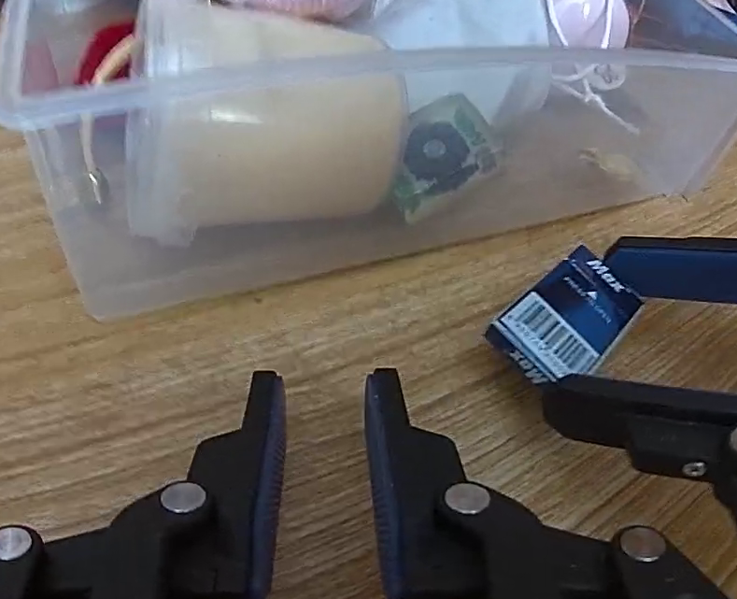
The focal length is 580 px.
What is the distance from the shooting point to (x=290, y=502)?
0.125 metres

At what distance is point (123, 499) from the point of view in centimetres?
11.6

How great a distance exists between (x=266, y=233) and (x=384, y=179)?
3.2cm

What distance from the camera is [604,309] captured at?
0.148 m

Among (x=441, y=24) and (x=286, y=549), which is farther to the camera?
(x=441, y=24)

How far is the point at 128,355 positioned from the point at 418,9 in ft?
0.447

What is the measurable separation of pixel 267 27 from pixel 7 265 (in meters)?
0.101

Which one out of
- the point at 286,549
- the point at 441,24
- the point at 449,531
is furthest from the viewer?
the point at 441,24

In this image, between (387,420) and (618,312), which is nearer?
(387,420)

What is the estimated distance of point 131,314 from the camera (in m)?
0.143

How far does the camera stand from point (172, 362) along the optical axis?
0.458ft

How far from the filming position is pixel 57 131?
0.087 metres

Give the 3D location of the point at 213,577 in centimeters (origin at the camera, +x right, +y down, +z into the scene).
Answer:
(-2.0, 3.8, 7.0)

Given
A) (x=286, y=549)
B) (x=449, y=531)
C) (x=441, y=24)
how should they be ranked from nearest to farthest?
1. (x=449, y=531)
2. (x=286, y=549)
3. (x=441, y=24)

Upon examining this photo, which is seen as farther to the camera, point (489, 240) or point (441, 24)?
point (489, 240)

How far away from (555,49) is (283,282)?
9.6cm

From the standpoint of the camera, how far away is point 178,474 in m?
0.123

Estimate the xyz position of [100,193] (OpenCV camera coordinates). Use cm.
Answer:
(-5.4, -2.0, 10.4)

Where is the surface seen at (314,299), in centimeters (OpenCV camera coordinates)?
(-1.5, 0.0, 16.1)

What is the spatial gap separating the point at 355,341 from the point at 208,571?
90 mm

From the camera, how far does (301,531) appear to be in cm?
12.2

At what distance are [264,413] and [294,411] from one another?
0.118ft

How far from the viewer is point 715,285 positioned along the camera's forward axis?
0.141 meters
